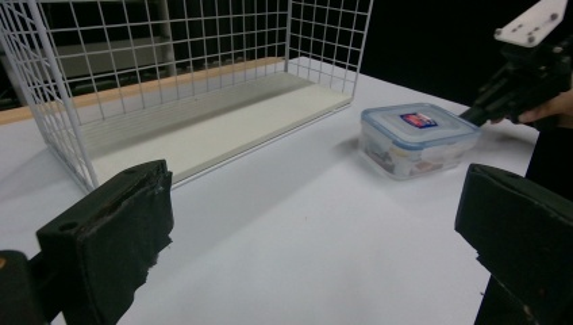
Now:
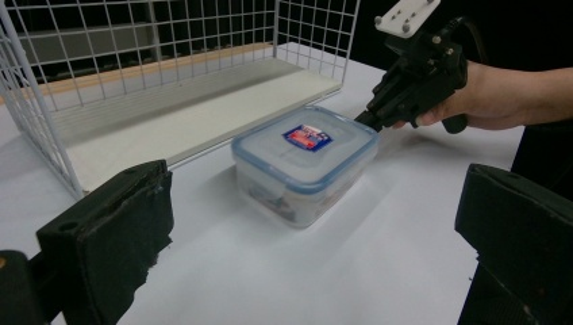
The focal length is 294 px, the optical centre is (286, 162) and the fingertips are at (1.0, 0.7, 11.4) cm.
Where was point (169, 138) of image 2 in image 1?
[186, 151]
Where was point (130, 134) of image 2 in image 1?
[149, 147]
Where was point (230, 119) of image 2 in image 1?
[245, 132]
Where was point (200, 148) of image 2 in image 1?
[216, 160]
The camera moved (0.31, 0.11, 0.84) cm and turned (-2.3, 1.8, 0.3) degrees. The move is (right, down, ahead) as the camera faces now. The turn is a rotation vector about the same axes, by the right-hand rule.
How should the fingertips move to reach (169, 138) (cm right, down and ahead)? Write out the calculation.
Match in image 1: (186, 151)
Lens distortion: small
Without the rotation = (186, 151) rotated by (2.3, -1.8, -0.3) degrees = (175, 140)
Disparity in x = 175 - 169 = 6 px, too small to triangulate
Estimated depth ≈ 30.6 cm
Right of the camera = (x - centre x) · depth / focal length = (169 - 286) · 30.6 / 294 = -12.2 cm
Down from the camera = (y - centre y) · depth / focal length = (138 - 162) · 30.6 / 294 = -2.5 cm
Offset = (right, down, depth) - fingertips = (-12.2, -2.5, 30.6) - (1.0, 0.7, 11.4) = (-13.2, -3.2, 19.2) cm
Would the fingertips close on that exact spot? no
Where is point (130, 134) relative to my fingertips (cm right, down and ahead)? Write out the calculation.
Match in image 1: (149, 147)
Lens distortion: small
Without the rotation = (149, 147) rotated by (2.3, -1.8, -0.3) degrees = (137, 136)
Disparity in x = 137 - 130 = 7 px, too small to triangulate
Estimated depth ≈ 30.5 cm
Right of the camera = (x - centre x) · depth / focal length = (130 - 286) · 30.5 / 294 = -16.2 cm
Down from the camera = (y - centre y) · depth / focal length = (134 - 162) · 30.5 / 294 = -2.9 cm
Offset = (right, down, depth) - fingertips = (-16.2, -2.9, 30.5) - (1.0, 0.7, 11.4) = (-17.2, -3.6, 19.1) cm
Would the fingertips close on that exact spot? no
